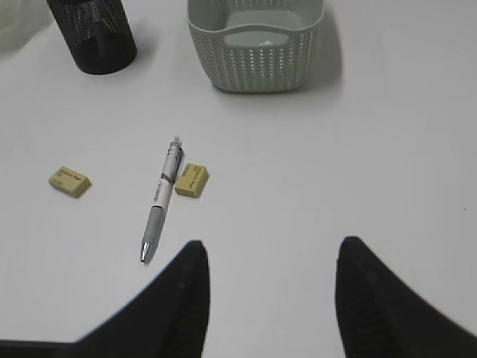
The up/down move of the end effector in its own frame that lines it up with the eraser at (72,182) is 9.6 cm down.
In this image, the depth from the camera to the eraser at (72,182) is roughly 40.9 cm.
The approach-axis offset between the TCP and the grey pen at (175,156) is 30.5 cm.
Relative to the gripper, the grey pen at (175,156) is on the left.
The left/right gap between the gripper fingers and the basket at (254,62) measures 1.4 cm left.
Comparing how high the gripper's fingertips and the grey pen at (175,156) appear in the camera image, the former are lower.
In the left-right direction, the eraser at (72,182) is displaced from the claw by 18.7 cm left.
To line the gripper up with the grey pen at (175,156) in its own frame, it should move 9.4 cm left and 8.1 cm down.
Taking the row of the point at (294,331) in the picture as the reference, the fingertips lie above it.
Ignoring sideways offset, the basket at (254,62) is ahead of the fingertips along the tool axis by 36.3 cm.
